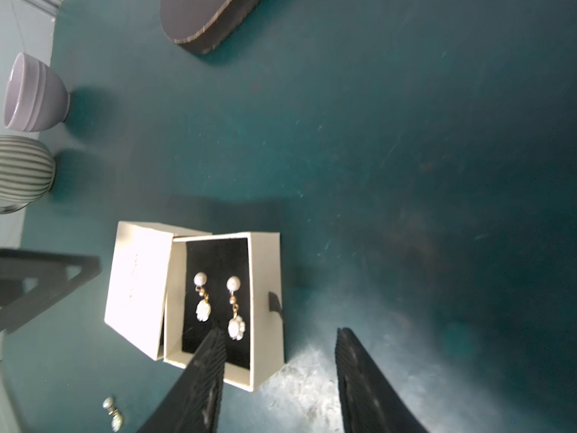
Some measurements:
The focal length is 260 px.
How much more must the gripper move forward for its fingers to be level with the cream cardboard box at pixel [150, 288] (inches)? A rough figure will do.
About 3 inches
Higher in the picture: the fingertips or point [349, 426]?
The fingertips
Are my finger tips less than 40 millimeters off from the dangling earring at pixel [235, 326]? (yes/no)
No
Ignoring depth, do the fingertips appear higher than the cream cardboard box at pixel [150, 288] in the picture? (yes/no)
No
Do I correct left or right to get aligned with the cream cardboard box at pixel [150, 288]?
Left
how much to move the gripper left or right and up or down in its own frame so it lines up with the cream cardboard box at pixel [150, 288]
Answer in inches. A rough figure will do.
Left 4 inches, down 2 inches
